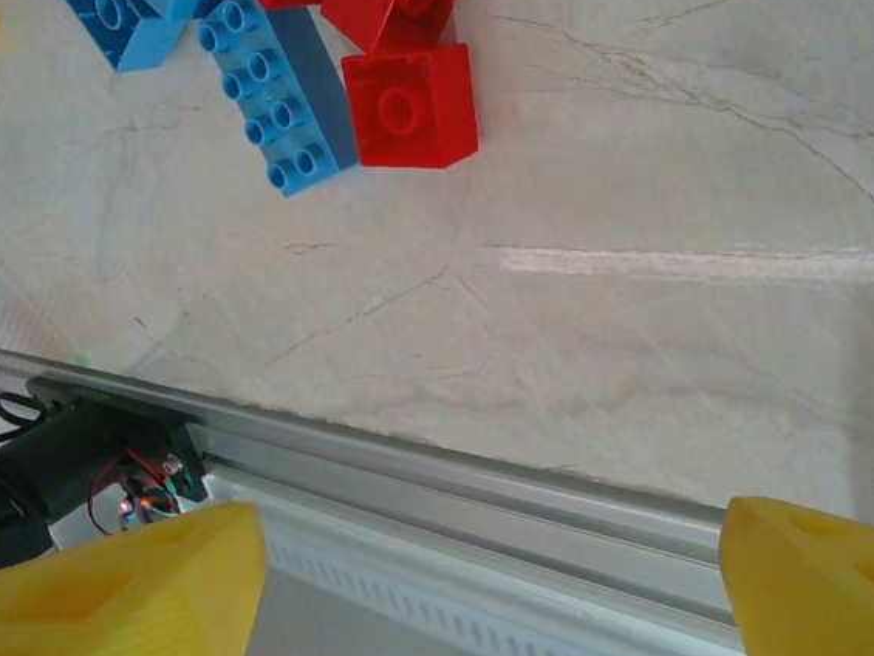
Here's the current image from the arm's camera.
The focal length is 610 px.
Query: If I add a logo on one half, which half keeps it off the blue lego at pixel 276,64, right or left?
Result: Right
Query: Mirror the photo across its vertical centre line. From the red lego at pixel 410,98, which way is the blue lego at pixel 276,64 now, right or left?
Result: Right
